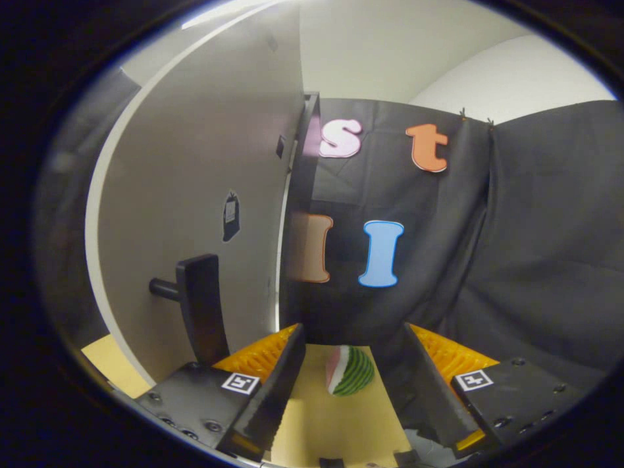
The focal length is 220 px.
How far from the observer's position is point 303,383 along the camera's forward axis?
56.5 centimetres

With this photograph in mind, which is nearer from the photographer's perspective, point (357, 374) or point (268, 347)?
point (268, 347)

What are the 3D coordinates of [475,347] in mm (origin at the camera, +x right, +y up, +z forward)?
(639, -545, 571)

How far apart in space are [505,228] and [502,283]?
0.814 feet

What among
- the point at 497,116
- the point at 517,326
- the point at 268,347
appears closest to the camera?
the point at 268,347

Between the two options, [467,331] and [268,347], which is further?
[467,331]

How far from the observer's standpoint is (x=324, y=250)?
865 millimetres

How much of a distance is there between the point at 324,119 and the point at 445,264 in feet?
2.905

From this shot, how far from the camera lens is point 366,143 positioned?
793 mm

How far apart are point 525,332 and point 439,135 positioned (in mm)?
970

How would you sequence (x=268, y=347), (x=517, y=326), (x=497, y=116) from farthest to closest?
(x=497, y=116) → (x=517, y=326) → (x=268, y=347)

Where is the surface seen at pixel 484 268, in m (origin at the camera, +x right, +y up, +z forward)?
(0.686, -0.157, 0.659)

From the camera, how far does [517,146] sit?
0.504 m

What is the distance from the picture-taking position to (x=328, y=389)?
522 mm

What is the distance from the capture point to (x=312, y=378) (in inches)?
23.36

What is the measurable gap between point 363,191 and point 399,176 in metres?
0.166

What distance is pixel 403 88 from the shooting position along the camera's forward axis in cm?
145.1

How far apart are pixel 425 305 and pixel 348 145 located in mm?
857

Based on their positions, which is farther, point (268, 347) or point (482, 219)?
point (482, 219)

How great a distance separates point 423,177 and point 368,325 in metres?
0.776

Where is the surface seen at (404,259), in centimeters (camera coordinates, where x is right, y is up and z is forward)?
(37.1, -11.6, 81.0)

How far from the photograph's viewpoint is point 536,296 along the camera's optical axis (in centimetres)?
37.5

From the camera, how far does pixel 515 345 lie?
38.6cm
